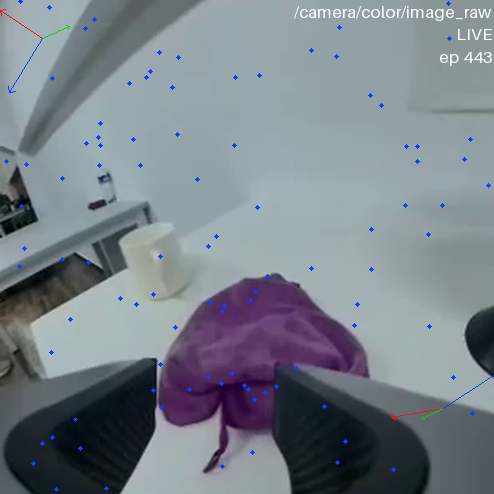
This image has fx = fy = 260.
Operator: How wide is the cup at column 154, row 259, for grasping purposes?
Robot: roughly 7.4 centimeters
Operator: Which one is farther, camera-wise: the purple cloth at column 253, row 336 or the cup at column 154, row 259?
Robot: the cup
